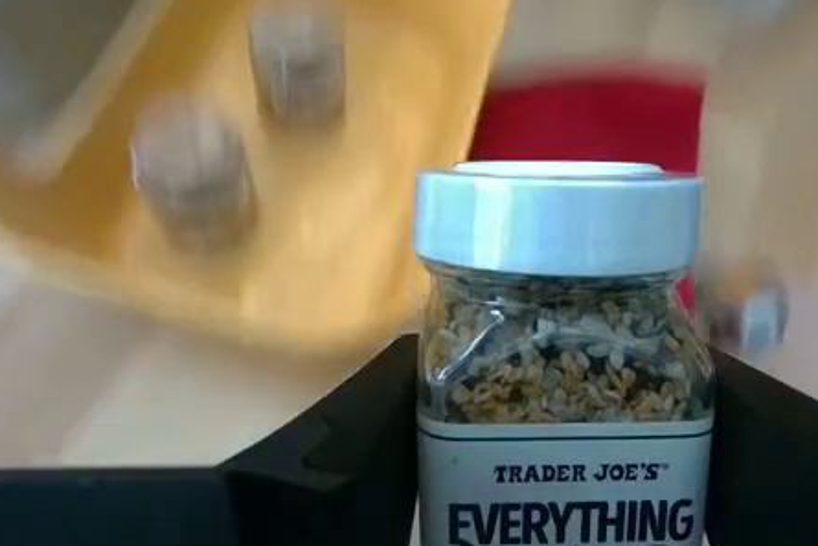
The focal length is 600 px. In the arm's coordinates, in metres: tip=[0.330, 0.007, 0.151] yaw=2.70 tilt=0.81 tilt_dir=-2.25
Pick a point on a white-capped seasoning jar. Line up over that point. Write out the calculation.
White-capped seasoning jar: at (561, 368)
Where the gripper would land: (534, 367)
Offset right in the image ≈ -0.007 m (measured parallel to the ground, though from here the point appears right of the landing spot)
Offset up in the image ≈ -0.009 m
Image right, in the arm's axes = (cos(yaw), sin(yaw)) = (cos(2.70), sin(2.70)) = (-0.904, 0.427)
Image up, in the arm's axes = (-sin(yaw), cos(yaw)) = (-0.427, -0.904)
Move = offset right × image right + offset up × image up = -0.007 × (-0.904, 0.427) + (-0.009) × (-0.427, -0.904) = (0.010, 0.005) m
Goal = tip + move = (0.330, 0.007) + (0.010, 0.005) = (0.340, 0.012) m
Length of the move = √(0.010² + 0.005²) = 0.011 m
Lined up to begin with (within 0.02 m)? 0.011 < 0.02, so yes
